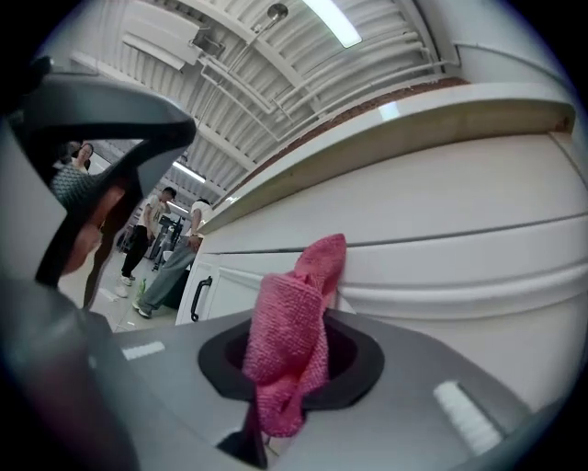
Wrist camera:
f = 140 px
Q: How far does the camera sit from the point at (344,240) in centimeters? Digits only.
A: 11.0
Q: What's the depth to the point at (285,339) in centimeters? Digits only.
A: 6.2
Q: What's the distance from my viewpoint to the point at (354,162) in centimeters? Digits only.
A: 13.6
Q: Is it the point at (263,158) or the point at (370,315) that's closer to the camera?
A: point at (370,315)
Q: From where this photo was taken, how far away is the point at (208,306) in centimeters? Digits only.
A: 25.3
